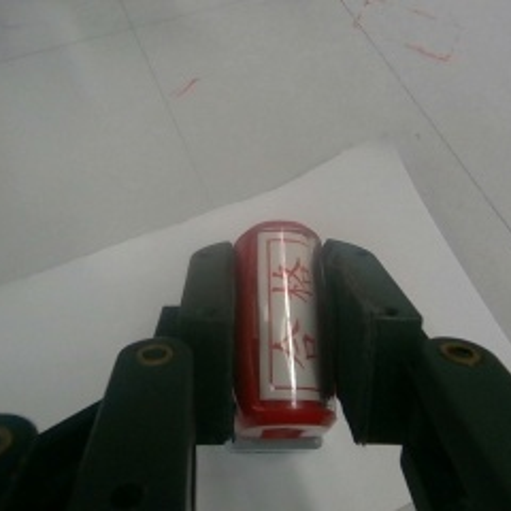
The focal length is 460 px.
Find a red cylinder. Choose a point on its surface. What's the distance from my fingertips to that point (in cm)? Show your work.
Where the fingertips would meet: at (274, 281), depth ≈ 11.2 cm
Red cylinder: at (284, 411), depth ≈ 8.5 cm
Ahead = object depth − fingertip depth = 8.5 − 11.2 = -2.7 cm
Right of the fingertips ≈ 0.0 cm
Down from the fingertips ≈ 2.2 cm
Total distance = √(ahead² + right² + down²) = √((-2.7)² + 0.0² + 2.2²) = 3.5 cm
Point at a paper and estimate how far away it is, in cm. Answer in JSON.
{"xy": [41, 331], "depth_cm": 13.7}
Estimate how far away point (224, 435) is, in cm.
8.0
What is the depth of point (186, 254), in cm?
14.9
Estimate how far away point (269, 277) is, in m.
0.096
